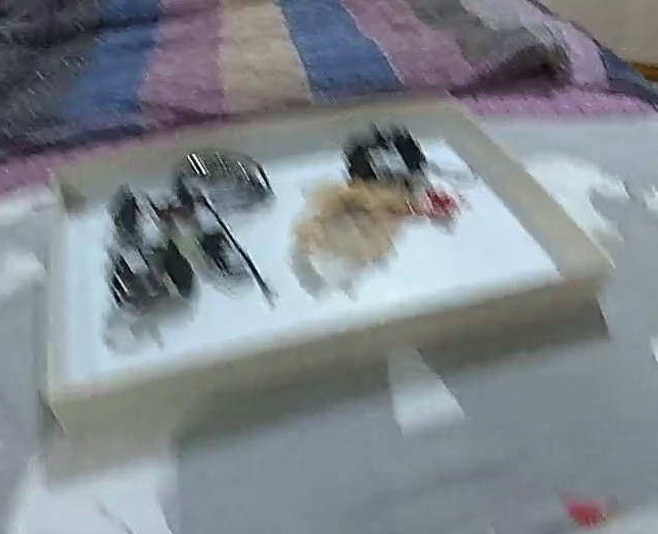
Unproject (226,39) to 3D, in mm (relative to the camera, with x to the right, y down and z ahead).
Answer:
(-240, -540, 1402)

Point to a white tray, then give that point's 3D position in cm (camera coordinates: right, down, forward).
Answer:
(576,262), at (15.9, -0.7, 38.8)

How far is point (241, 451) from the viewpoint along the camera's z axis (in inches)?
11.83

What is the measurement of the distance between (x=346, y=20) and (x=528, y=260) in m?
1.195

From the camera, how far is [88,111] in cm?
115.3

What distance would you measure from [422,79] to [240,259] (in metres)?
0.885

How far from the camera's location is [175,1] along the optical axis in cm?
161.1

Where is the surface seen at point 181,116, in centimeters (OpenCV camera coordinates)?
(-27.6, -29.0, 115.2)

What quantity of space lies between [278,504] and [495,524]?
10.2 centimetres

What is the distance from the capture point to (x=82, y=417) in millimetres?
299

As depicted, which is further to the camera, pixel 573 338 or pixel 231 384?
pixel 573 338

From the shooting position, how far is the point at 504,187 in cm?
46.4

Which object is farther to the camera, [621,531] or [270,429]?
[270,429]

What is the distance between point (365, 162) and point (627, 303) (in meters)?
0.217

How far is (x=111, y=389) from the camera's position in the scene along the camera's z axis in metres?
0.295

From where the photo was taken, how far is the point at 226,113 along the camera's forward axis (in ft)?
3.792

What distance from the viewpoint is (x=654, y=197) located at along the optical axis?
18.66 inches

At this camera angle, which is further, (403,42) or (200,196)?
(403,42)
